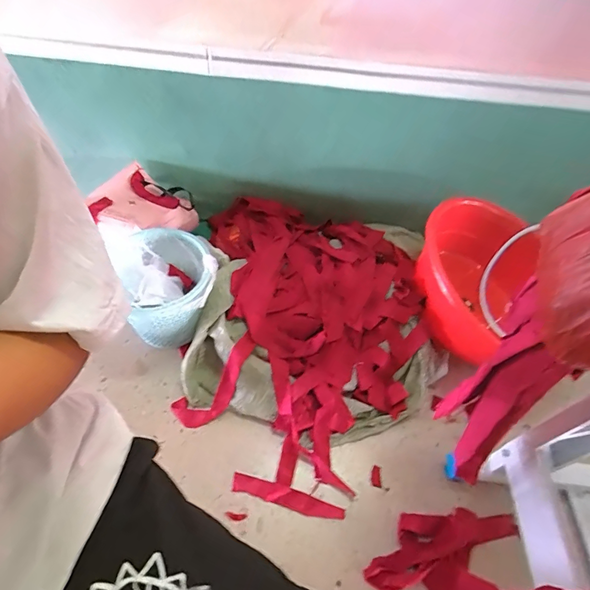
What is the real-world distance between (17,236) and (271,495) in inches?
32.07

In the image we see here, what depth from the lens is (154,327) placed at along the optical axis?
0.97m

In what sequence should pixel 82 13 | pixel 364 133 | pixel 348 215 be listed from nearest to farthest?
pixel 82 13
pixel 364 133
pixel 348 215

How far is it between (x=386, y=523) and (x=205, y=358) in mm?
588

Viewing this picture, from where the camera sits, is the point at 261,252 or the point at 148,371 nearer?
the point at 148,371

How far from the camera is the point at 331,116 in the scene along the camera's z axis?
1.09m

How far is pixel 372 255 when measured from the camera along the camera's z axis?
1.12 m

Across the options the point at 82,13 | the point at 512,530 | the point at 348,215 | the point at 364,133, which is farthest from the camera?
the point at 348,215

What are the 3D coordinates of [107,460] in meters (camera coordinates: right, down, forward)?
(-0.184, 0.163, 0.375)

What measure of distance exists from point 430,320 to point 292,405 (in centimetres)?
42.9

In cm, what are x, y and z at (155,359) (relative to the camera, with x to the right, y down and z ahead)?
(-38.6, 17.7, 105.4)

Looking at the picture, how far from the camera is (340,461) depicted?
0.93 meters

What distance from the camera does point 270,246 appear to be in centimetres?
114.8

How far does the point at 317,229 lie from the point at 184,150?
48.3cm

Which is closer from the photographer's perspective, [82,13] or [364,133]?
[82,13]

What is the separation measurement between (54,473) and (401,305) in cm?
85.0

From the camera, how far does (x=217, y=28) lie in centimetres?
91.6

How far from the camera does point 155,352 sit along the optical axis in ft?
3.49

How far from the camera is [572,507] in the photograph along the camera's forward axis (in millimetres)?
845

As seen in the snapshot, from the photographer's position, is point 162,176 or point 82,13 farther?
point 162,176

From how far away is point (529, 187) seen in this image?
4.005ft

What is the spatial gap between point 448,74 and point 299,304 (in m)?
0.68

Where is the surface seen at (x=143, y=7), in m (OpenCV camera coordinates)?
(-0.364, -0.690, 0.914)
